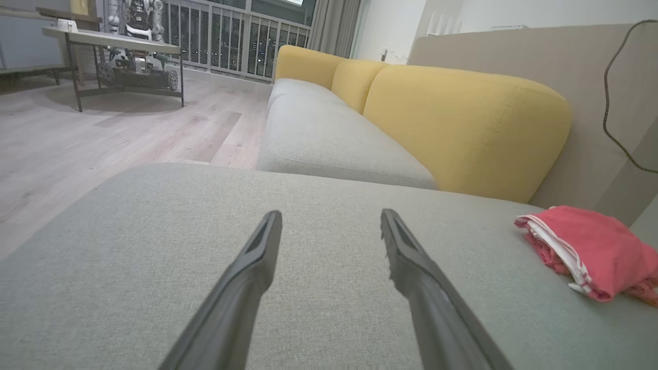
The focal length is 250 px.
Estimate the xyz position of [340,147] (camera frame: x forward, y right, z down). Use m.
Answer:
(0.770, 0.040, -0.093)

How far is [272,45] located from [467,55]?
2612 mm

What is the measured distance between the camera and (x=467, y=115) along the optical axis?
2.532 ft

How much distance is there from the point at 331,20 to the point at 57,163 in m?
3.01

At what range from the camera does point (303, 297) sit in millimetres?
248

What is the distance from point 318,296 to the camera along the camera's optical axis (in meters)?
0.25

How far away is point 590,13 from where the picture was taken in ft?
2.88

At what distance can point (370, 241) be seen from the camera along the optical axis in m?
0.34

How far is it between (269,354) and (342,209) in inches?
9.22

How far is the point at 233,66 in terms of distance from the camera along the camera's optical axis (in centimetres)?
315.3

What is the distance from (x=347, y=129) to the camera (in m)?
0.95

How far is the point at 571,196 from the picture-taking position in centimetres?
70.1

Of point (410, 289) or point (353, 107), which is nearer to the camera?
point (410, 289)

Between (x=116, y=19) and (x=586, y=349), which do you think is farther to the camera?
(x=116, y=19)

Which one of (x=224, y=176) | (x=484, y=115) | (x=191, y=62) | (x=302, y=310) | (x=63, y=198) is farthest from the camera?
(x=191, y=62)

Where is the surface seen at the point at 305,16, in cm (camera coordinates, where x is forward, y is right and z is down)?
(309.6, -27.2, -202.0)

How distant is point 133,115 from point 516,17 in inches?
89.53

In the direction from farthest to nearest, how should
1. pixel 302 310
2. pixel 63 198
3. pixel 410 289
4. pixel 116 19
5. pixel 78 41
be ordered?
pixel 116 19, pixel 78 41, pixel 63 198, pixel 302 310, pixel 410 289

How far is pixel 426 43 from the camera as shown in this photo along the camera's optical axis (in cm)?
157.4

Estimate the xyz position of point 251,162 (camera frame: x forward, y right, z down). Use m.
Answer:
(1.296, -0.392, -0.076)

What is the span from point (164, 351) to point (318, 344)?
12.2 cm

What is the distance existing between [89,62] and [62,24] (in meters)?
0.75

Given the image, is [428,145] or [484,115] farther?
[428,145]
